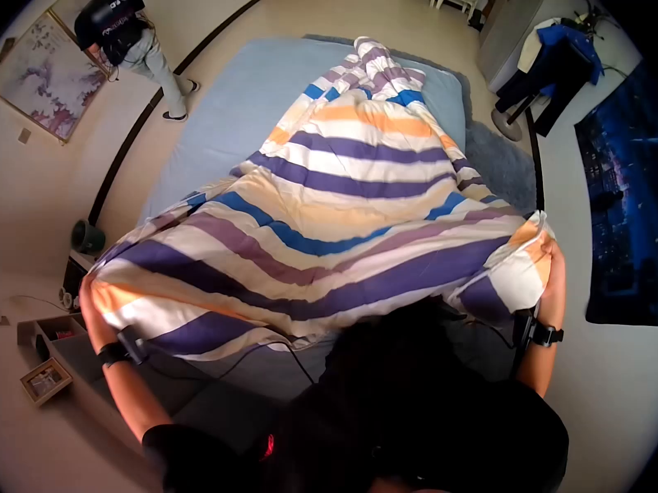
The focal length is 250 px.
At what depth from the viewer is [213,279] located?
0.62 meters

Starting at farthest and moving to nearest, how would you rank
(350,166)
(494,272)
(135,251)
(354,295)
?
(350,166) → (354,295) → (135,251) → (494,272)

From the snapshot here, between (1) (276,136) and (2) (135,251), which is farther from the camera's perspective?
(1) (276,136)

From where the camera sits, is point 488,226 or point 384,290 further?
point 384,290

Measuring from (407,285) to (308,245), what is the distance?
1.671 feet

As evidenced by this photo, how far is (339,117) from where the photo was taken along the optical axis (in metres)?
0.96

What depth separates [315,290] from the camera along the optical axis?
766mm

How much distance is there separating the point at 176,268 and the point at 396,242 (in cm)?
57.4

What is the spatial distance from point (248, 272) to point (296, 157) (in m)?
0.53

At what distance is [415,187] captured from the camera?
950 mm

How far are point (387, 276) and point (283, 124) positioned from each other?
86.6 cm

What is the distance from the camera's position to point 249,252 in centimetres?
73.1

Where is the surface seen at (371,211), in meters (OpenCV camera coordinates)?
(0.167, -0.139, 0.976)

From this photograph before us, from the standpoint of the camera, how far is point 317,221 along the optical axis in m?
0.96

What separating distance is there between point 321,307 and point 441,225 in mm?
386

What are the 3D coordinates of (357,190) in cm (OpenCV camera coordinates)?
(11.5, -22.8, 101.0)

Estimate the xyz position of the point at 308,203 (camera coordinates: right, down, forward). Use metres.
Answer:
(-0.082, -0.172, 0.998)

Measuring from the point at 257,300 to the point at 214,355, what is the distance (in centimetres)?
27.5

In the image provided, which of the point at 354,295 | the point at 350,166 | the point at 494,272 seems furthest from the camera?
the point at 350,166

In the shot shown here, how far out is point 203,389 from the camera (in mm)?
715

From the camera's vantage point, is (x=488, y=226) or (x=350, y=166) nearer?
(x=488, y=226)

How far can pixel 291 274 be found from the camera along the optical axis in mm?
828

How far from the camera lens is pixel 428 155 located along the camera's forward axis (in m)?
0.97
